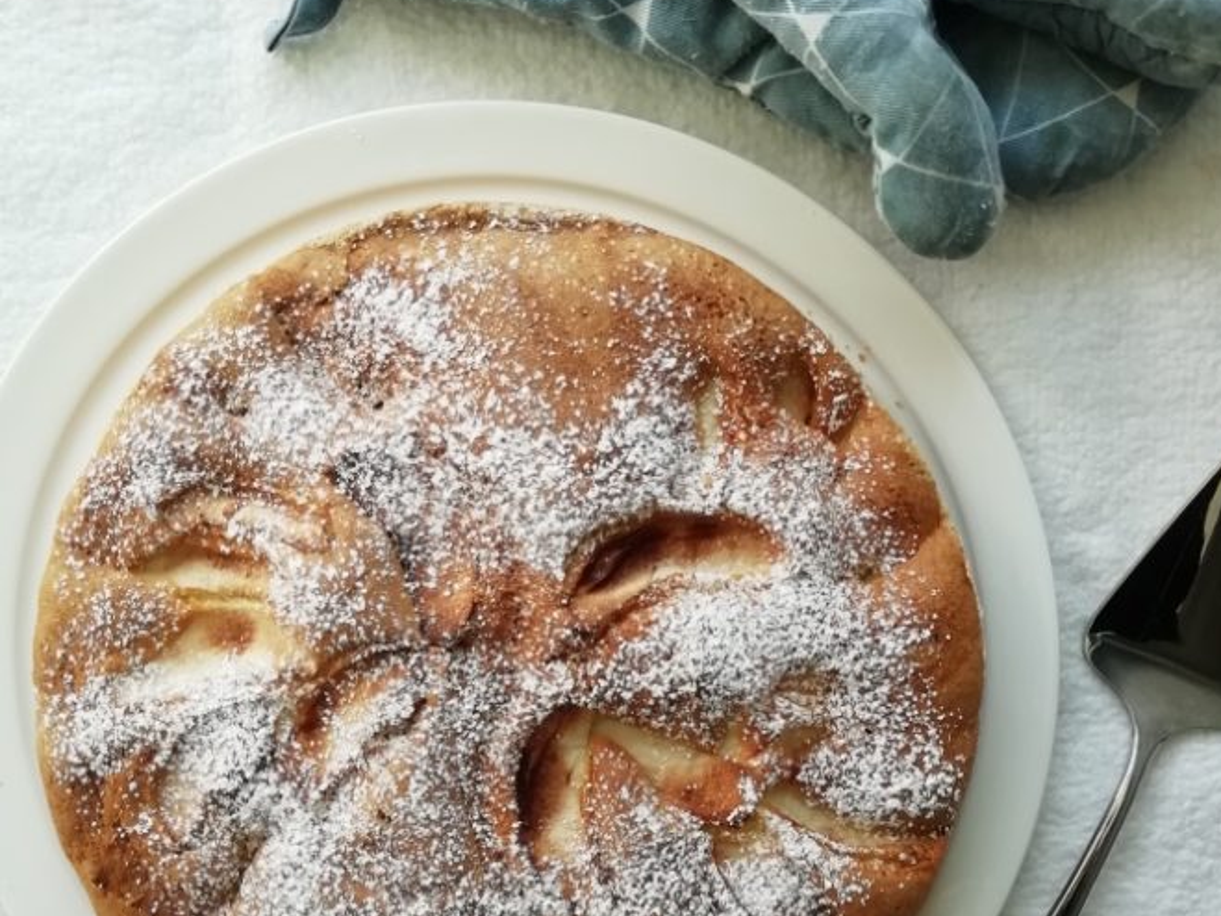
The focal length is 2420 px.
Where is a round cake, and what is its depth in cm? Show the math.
Position in the image: (504, 677)
Edges: (50, 572), (960, 783)
Span in the image = √((960 − 50)² + (783 − 572)²) = 934 px
Real span ≈ 23.0 cm
Depth = focal length × real span ÷ span in the image = 2420 × 23.0 ÷ 934 = 59.6 cm
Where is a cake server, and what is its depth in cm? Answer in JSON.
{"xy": [1168, 688], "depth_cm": 65.3}
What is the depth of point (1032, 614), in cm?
64.7
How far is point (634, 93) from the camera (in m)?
0.659
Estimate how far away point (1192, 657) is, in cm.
65.2
